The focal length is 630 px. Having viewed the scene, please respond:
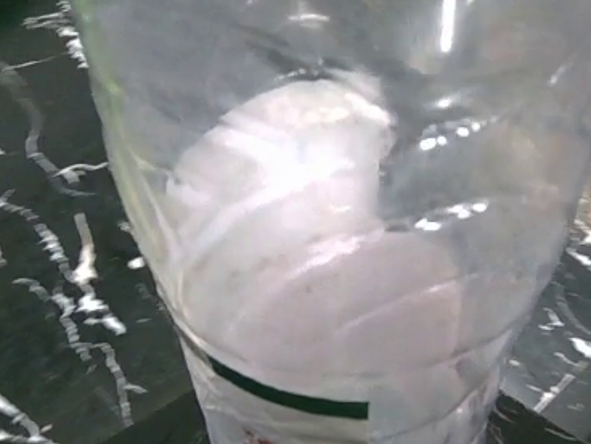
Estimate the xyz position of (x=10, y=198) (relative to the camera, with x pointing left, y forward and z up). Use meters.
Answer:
(0.144, 0.337, 0.011)

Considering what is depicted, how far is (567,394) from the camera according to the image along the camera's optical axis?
1.026 ft

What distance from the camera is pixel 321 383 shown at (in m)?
0.064

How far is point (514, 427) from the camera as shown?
8.5 cm

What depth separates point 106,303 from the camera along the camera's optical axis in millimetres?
325

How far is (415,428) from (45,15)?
1.145 feet

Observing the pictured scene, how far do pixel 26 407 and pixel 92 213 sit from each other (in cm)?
10.2

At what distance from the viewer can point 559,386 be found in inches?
12.32

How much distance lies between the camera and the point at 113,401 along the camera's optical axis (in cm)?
31.6

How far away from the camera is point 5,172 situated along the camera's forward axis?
1.113 ft

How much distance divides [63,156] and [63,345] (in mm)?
97

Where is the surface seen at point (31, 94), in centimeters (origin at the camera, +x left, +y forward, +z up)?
(13.7, 34.7, 6.6)

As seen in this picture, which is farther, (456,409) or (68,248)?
(68,248)

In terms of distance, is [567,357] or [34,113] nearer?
[567,357]

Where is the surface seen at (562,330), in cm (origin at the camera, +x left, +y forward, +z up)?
(-14.2, 31.8, -5.7)

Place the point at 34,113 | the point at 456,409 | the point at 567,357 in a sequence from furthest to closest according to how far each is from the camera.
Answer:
the point at 34,113 → the point at 567,357 → the point at 456,409

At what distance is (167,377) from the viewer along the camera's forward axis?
0.317 meters

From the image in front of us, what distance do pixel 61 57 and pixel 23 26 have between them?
27mm

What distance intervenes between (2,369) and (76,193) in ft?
0.310

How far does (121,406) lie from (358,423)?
277 millimetres

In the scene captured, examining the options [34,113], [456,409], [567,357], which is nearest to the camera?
[456,409]

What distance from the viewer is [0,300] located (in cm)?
32.7

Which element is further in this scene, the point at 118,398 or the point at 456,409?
the point at 118,398
